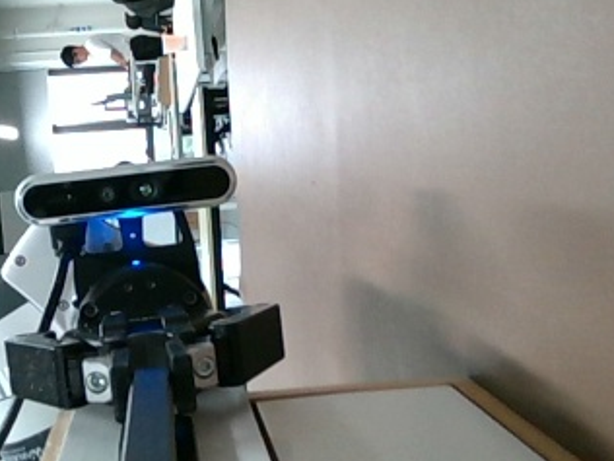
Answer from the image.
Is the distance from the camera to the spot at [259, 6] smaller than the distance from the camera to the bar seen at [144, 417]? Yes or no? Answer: No.
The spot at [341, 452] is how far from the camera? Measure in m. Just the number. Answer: 0.298
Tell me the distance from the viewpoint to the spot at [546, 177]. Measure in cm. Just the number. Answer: 31.8
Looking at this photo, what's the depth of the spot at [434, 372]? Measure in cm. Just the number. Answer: 45.6
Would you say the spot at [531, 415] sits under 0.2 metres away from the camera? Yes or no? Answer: No.
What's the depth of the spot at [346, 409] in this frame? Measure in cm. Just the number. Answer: 34.9
